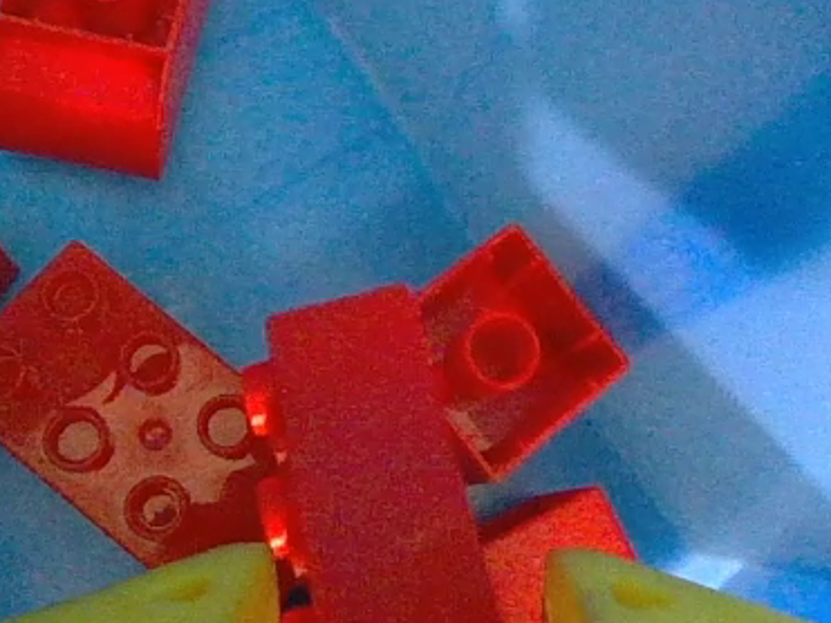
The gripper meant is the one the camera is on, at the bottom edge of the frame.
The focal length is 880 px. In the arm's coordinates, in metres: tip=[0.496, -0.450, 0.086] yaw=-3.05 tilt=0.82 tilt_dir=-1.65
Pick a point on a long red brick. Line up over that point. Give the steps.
Long red brick: pixel (363, 456)
Spot straight below the gripper: (408, 594)
Gap right in the picture: about -0.006 m
Gap up in the picture: about 0.014 m
Picture right, in the arm's axes = (cos(yaw), sin(yaw)) = (cos(-3.05), sin(-3.05)) = (-0.996, -0.091)
Picture up, in the arm's axes = (-sin(yaw), cos(yaw)) = (0.091, -0.996)
Move = gap right * picture right + gap up * picture up = -0.006 * (-0.996, -0.091) + 0.014 * (0.091, -0.996) = (0.007, -0.013) m
New position = tip + move = (0.496, -0.450) + (0.007, -0.013) = (0.503, -0.463) m
Distance to move = sqrt(0.007^2 + (-0.013)^2) = 0.015 m
Lined up to begin with (within 0.02 m)? 0.015 < 0.02, so yes
